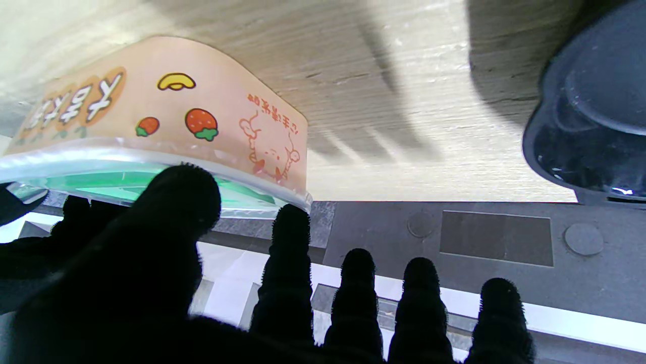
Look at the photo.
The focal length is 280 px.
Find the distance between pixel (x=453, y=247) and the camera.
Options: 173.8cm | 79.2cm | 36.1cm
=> 36.1cm
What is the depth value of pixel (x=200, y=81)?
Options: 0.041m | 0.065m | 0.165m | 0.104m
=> 0.104m
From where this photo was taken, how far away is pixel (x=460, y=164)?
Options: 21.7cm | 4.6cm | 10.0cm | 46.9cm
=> 21.7cm
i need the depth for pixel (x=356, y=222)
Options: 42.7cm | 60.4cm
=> 42.7cm
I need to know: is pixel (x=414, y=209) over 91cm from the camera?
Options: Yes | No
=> No
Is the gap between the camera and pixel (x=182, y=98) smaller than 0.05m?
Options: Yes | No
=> No
